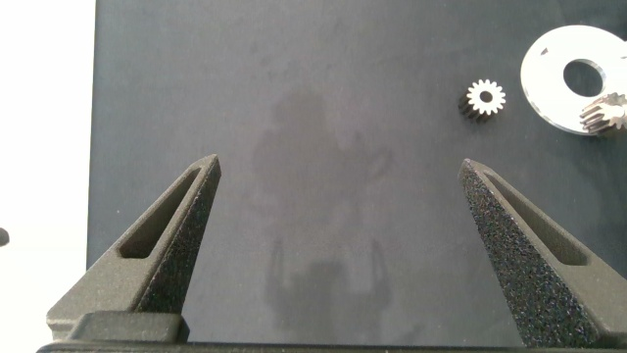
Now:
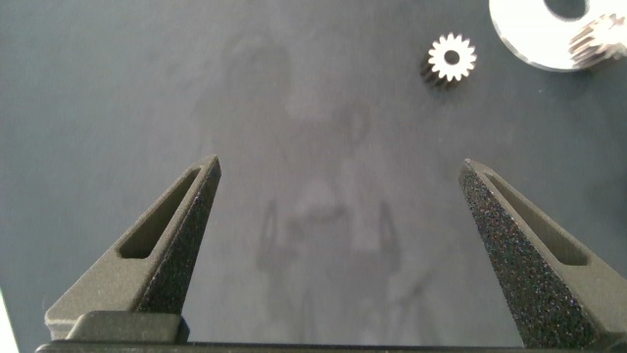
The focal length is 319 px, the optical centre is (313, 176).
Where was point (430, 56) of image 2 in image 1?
[469, 92]
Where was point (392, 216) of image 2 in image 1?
[413, 211]
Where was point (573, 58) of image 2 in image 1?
[583, 122]
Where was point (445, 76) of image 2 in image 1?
[478, 109]
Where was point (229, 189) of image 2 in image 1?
[286, 159]
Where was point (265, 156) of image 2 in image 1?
[320, 140]
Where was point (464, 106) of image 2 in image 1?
[490, 139]
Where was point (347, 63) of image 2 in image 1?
[401, 85]
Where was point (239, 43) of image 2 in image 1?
[321, 53]
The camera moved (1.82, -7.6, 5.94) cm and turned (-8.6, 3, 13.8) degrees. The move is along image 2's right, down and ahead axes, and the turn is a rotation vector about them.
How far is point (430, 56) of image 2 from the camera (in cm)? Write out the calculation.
Same point in image 1: (469, 92)
Lens distortion: small
With the camera's turn undone = (469, 92) rotated by (8.6, -3, -13.8) degrees = (427, 6)
Parallax in y = 6 - 56 = -50 px
Pixels from centre = 6 - 176 = -170 px
Depth = (focal length * move down - pixels from centre * move ahead) / parallax = (319 * (-7.6) - (-170) * 5.94) / (-50) = (-2424.4 - (-1009.8)) / (-50) = -1414.6 / (-50) = 28.3 cm
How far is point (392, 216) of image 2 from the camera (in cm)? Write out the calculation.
Same point in image 1: (413, 211)
Lens distortion: small
With the camera's turn undone = (413, 211) rotated by (8.6, -3, -13.8) degrees = (395, 141)
Parallax in y = 141 - 216 = -75 px
Pixels from centre = 141 - 176 = -35 px
Depth = (focal length * move down - pixels from centre * move ahead) / parallax = (319 * (-7.6) - (-35) * 5.94) / (-75) = (-2424.4 - (-207.9)) / (-75) = -2216.5 / (-75) = 29.6 cm
